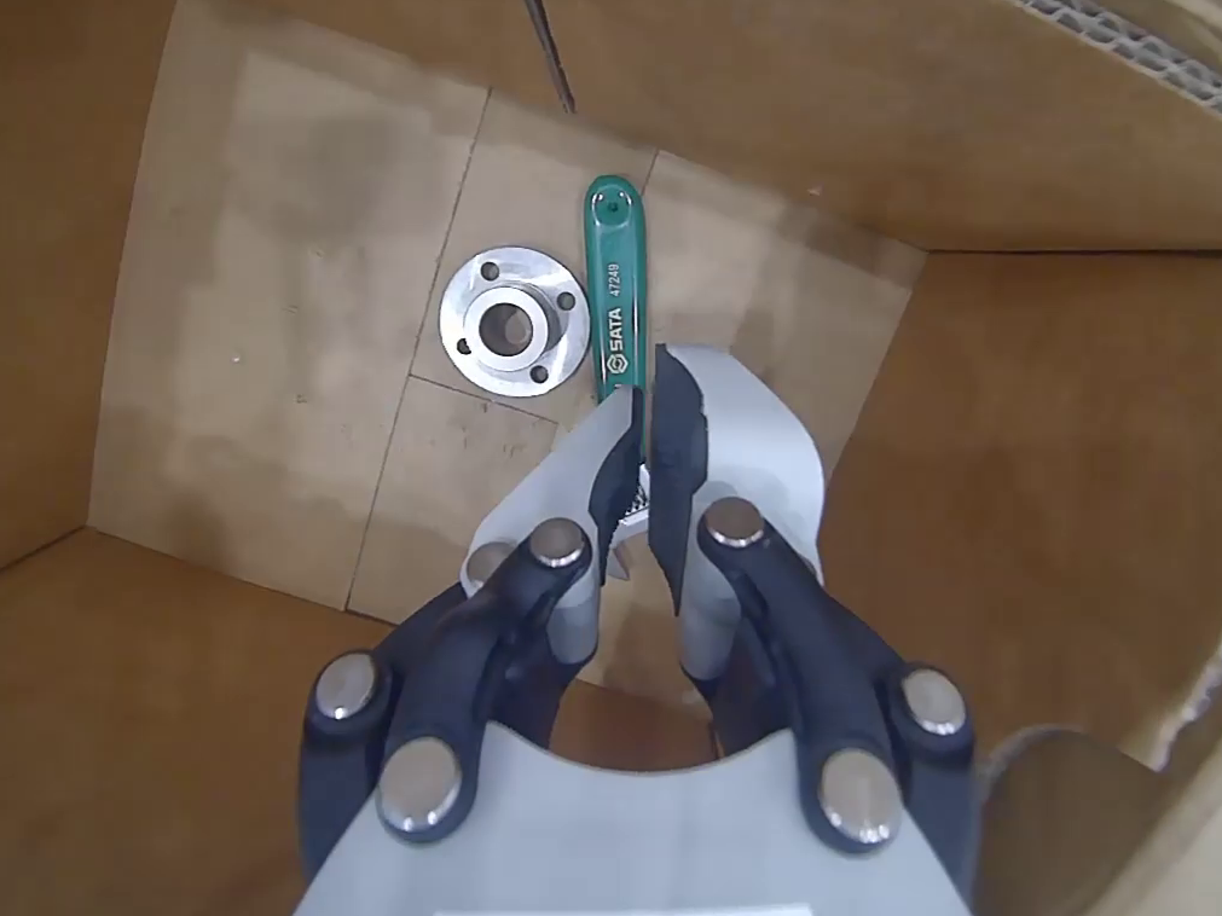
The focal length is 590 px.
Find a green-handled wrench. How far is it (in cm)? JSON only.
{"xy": [614, 285], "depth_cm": 21.1}
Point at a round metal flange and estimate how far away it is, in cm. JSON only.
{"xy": [511, 324], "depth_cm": 22.4}
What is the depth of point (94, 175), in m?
0.191
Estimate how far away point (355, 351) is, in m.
0.225
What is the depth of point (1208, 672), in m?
0.089
